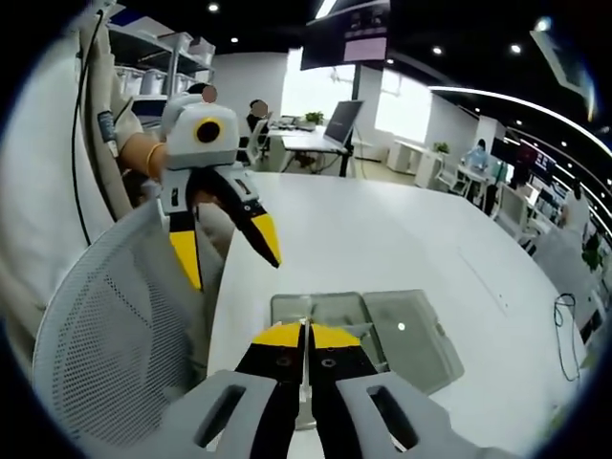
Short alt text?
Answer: Grippers over a white table in an office
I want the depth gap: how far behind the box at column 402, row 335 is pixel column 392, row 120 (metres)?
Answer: 3.93 metres
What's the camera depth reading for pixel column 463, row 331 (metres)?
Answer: 0.24 metres
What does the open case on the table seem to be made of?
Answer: It seems to be made of grey plastic.
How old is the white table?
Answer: The photo doesn't show how old the table is, so I can't tell.
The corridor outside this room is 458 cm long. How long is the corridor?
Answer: The corridor is 458 cm long.
